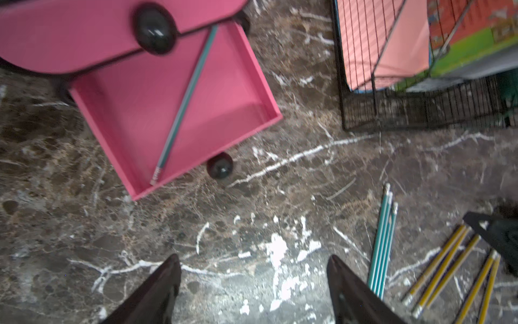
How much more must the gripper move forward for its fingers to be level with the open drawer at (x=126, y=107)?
14.1 centimeters
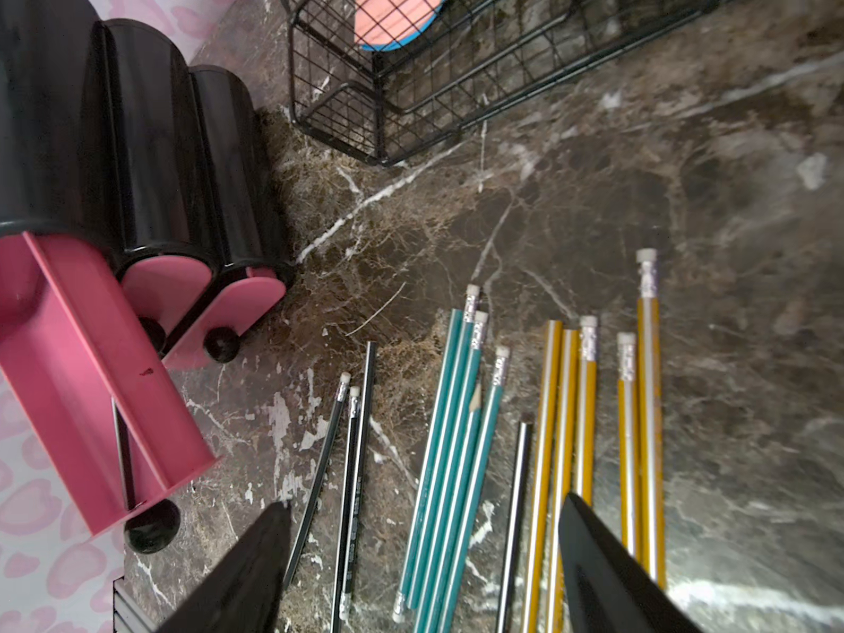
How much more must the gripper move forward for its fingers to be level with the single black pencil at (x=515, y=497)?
6.4 centimeters
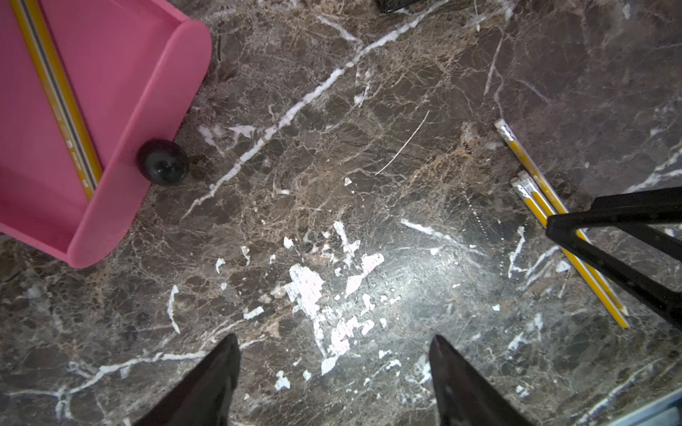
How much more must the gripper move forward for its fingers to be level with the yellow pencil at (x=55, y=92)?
12.1 centimeters
